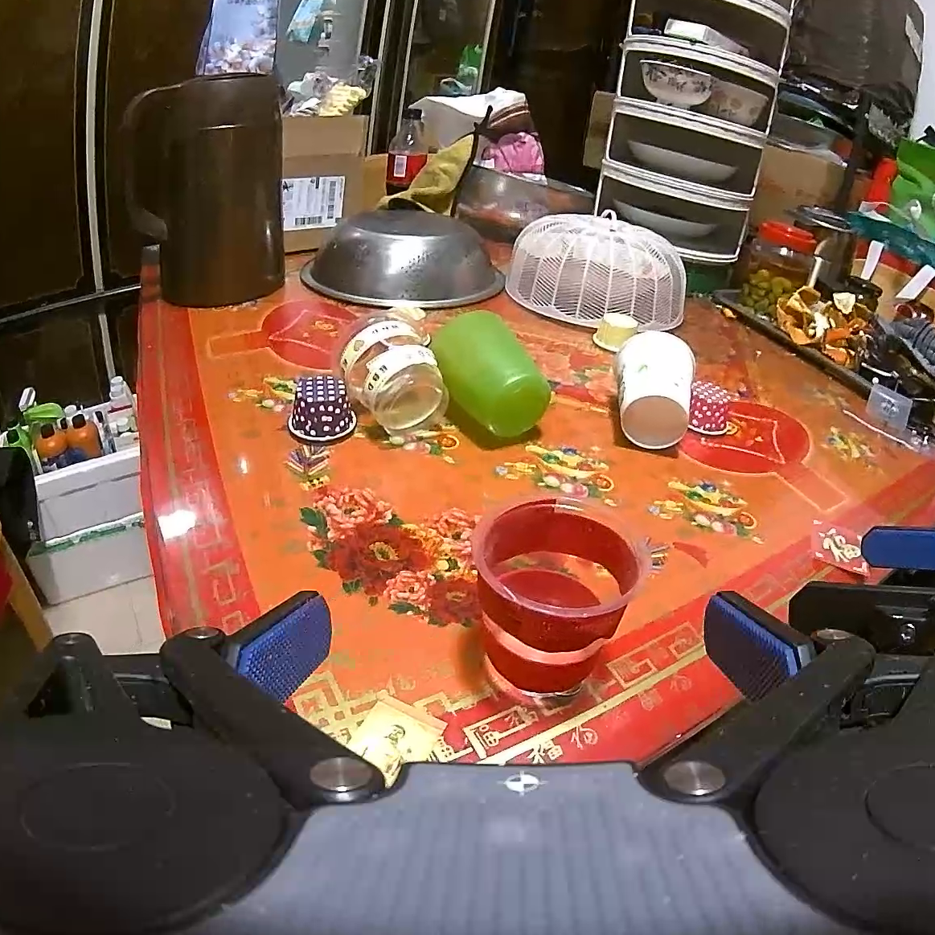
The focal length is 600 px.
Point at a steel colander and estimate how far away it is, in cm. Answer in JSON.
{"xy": [404, 264], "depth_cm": 61.9}
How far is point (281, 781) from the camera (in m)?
0.057
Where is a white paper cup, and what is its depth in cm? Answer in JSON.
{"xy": [654, 389], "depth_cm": 42.0}
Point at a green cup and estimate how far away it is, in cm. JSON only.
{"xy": [490, 375], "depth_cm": 40.4}
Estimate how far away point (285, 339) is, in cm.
52.6
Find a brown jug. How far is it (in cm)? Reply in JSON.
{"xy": [211, 188], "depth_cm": 51.1}
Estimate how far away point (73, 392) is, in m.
1.028
